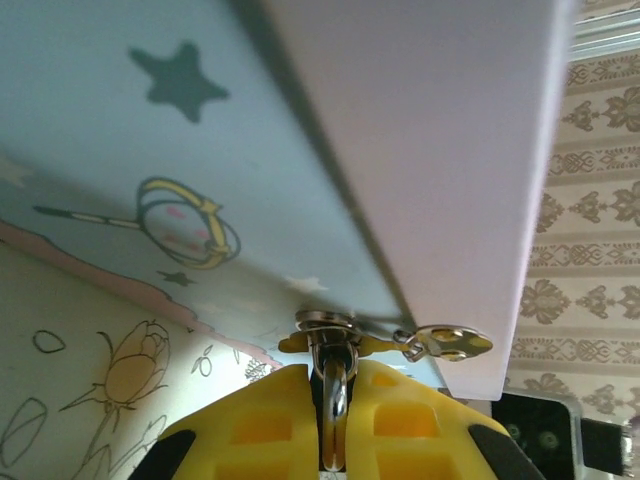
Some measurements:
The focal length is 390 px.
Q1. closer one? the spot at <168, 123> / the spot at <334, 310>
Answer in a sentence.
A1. The spot at <168, 123> is the nearer one.

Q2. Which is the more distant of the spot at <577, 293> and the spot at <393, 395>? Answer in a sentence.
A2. The farther one is the spot at <577, 293>.

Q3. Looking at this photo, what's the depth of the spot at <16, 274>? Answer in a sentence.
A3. It's roughly 6.6 cm from the lens.

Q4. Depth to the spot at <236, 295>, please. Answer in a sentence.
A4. The camera is 7.6 cm from the spot at <236, 295>.

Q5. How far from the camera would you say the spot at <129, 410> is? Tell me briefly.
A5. Close to 8.5 cm.

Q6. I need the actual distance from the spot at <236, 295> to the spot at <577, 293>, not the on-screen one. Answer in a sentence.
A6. I'd say 64.1 cm.

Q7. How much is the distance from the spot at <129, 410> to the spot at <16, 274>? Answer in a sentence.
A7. It comes to 3.8 cm.

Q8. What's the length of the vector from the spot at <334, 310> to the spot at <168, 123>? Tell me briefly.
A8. Estimated: 5.0 cm.

